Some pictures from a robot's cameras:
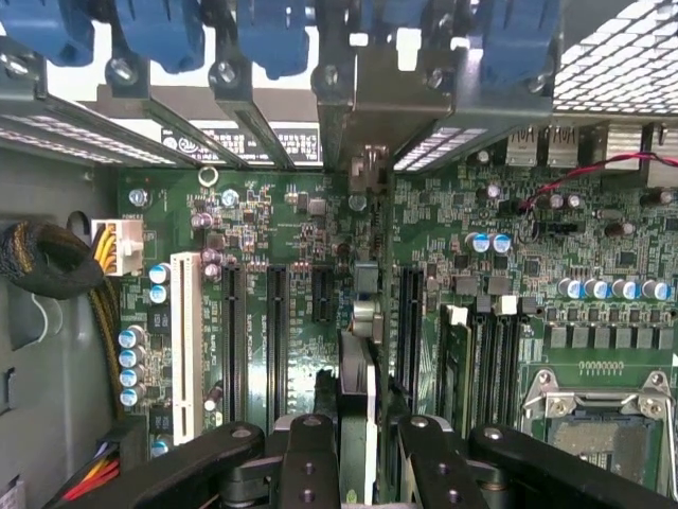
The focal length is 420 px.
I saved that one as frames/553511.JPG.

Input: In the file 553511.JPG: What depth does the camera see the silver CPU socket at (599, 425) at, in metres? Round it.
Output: 0.20
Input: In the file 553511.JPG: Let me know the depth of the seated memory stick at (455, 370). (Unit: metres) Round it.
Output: 0.19
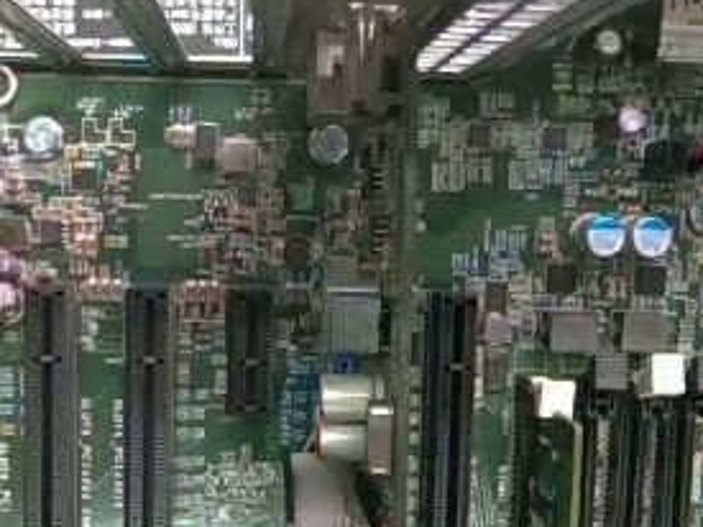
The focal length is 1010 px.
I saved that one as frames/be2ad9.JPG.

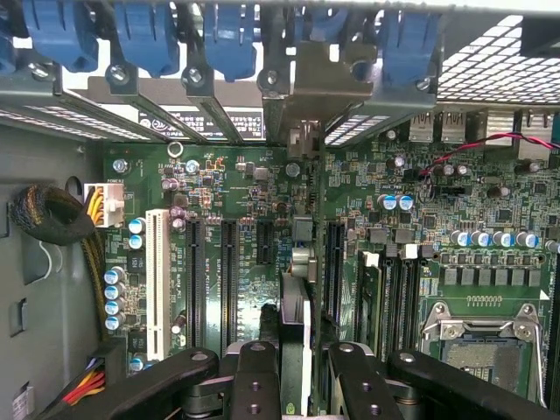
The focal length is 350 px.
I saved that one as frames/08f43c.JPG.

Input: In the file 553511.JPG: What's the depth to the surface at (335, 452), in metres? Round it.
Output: 0.09
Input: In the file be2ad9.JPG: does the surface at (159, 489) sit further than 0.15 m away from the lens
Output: Yes
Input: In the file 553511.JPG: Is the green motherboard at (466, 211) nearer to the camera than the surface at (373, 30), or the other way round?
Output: surface at (373, 30)
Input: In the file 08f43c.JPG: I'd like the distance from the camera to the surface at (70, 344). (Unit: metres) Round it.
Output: 0.18
